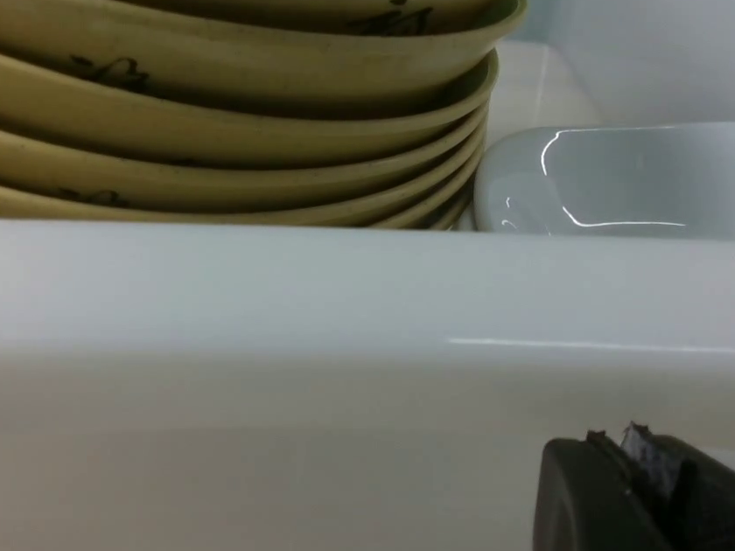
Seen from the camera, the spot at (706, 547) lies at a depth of 92 mm.
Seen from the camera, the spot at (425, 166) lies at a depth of 204 mm.
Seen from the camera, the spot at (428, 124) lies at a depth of 189 mm.
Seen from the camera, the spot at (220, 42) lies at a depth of 146 mm.
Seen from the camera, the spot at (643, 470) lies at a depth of 105 mm.
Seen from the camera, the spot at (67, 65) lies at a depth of 147 mm.
